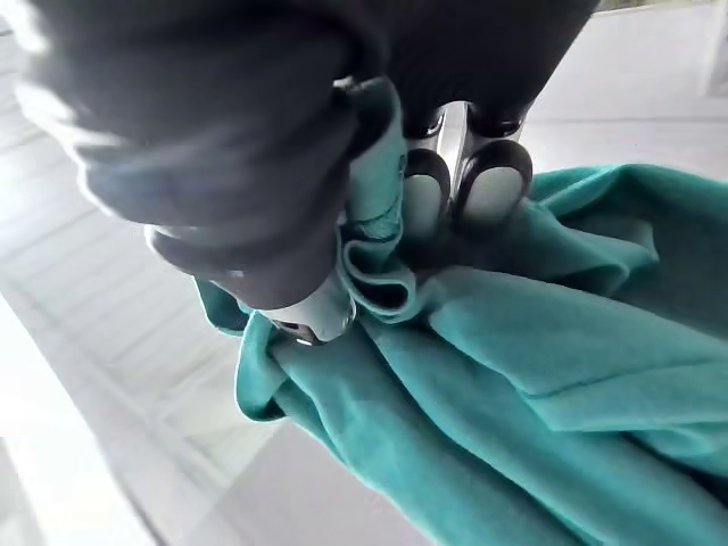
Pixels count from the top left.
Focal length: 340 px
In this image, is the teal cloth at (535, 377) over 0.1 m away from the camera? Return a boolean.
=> False
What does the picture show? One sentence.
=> A dark robotic gripper with pale fingertips is pinching a crumpled teal cloth above a pale, washed-out background.
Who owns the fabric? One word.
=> Unknown
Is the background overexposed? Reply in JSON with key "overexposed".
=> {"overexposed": true}
